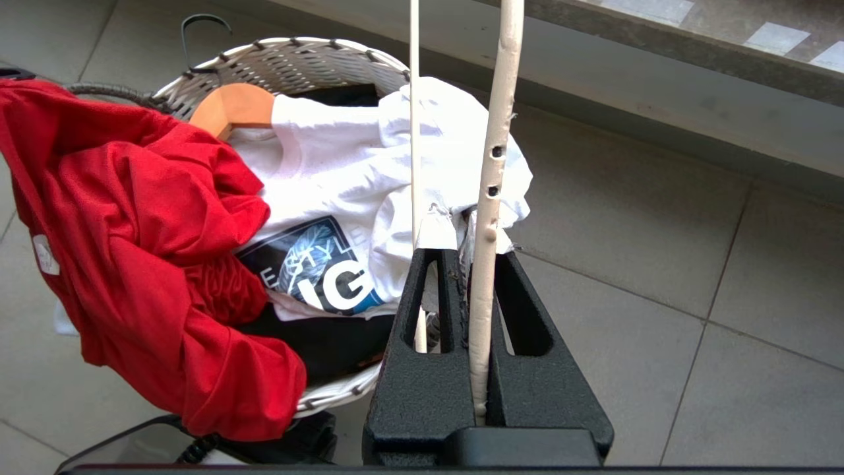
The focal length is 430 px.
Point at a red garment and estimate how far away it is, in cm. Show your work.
Location: (136, 190)
Edges: (115, 104), (198, 435)
Size in the image = sqrt((198 - 115)^2 + (435 - 104)^2) = 341 px
True size: about 27.2 cm
Distance from the camera = focal length * true size / size in the image = 430 * 27.2 / 341 = 34.3 cm
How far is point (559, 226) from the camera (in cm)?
68.2
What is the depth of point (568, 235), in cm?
67.9
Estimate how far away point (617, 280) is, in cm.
66.0
